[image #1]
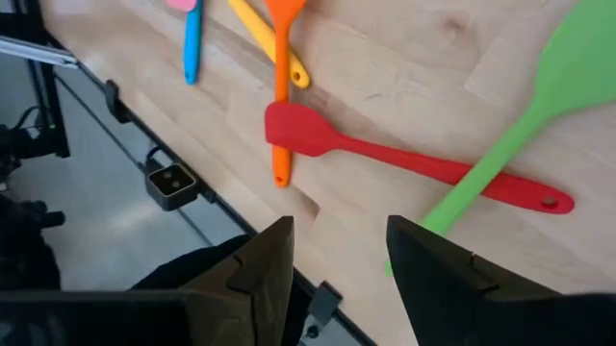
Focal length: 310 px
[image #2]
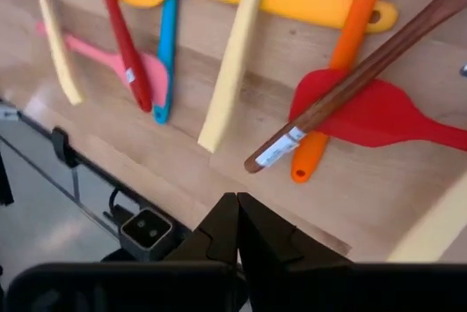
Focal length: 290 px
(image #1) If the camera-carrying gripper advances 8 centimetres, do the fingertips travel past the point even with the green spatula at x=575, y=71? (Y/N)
Y
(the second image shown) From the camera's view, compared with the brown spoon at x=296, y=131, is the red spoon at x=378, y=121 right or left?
right
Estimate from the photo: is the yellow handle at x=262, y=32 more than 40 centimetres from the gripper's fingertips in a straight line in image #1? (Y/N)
N
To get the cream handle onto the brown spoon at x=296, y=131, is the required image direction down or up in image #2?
down
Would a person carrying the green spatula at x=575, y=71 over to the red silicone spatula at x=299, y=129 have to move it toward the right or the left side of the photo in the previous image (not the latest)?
left
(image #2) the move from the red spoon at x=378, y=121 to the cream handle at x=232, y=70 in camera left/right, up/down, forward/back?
7.8 centimetres to the left, 3.6 centimetres up, 3.0 centimetres forward
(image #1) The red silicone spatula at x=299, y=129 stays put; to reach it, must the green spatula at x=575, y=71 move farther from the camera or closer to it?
farther
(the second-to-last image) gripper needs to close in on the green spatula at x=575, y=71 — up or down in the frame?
up
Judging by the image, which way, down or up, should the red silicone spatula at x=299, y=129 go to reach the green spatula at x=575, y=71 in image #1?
up
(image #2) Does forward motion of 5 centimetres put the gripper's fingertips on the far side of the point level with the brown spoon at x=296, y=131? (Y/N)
N
